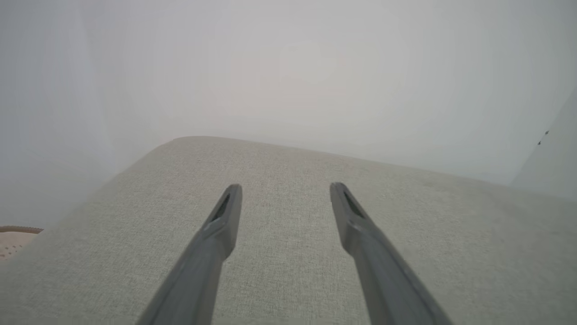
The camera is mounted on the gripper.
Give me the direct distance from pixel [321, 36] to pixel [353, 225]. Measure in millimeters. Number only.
599
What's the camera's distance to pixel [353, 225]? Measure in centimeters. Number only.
7.7
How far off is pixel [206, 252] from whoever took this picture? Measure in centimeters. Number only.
7.0
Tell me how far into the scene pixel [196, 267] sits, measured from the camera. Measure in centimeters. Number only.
6.5
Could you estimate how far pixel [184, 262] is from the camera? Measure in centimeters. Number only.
6.6
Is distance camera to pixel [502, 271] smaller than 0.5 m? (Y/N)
Y
